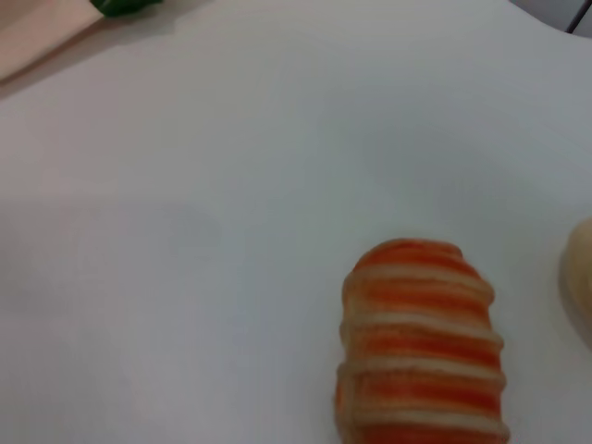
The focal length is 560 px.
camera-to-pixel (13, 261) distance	0.244 meters
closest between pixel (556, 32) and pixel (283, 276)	pixel (283, 276)
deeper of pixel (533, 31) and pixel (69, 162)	pixel (533, 31)
